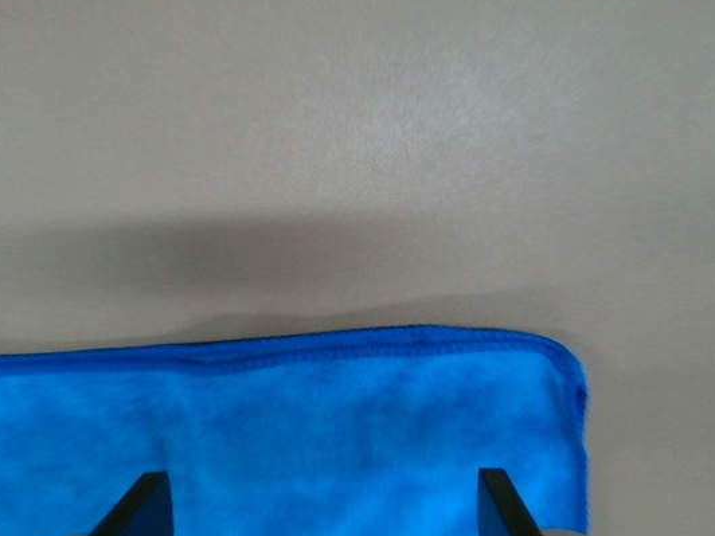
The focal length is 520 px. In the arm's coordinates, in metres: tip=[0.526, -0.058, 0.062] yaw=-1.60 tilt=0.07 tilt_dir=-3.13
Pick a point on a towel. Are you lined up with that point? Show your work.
Towel: at (321, 456)
Spot straight below the gripper: (332, 404)
Gap right in the picture ≈ -0.005 m
Gap up in the picture ≈ -0.024 m
Picture right, in the arm's axes = (cos(yaw), sin(yaw)) = (cos(-1.60), sin(-1.60)) = (-0.029, -1.000)
Picture up, in the arm's axes = (-sin(yaw), cos(yaw)) = (1.000, -0.029)
Move = gap right × picture right + gap up × picture up = -0.005 × (-0.029, -1.000) + (-0.024) × (1.000, -0.029) = (-0.024, 0.006) m
New position = tip + move = (0.526, -0.058) + (-0.024, 0.006) = (0.502, -0.052) m
Length of the move = √((-0.024)² + 0.006²) = 0.025 m
Lined up (within 0.02 m)? 0.025 ≥ 0.02, so no
